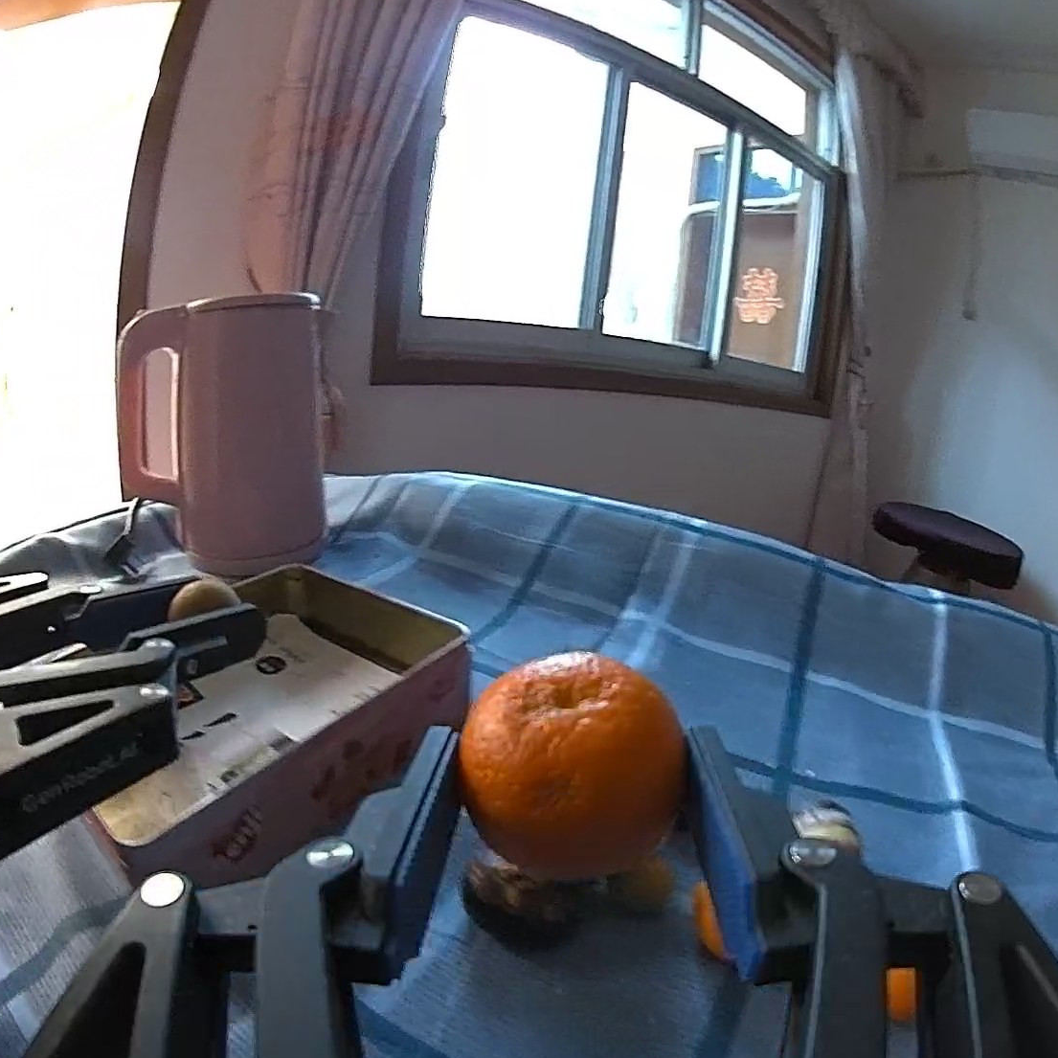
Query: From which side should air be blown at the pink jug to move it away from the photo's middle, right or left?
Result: right
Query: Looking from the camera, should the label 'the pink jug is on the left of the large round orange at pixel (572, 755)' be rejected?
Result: no
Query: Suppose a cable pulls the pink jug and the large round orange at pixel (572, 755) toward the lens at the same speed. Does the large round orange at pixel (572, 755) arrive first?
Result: yes
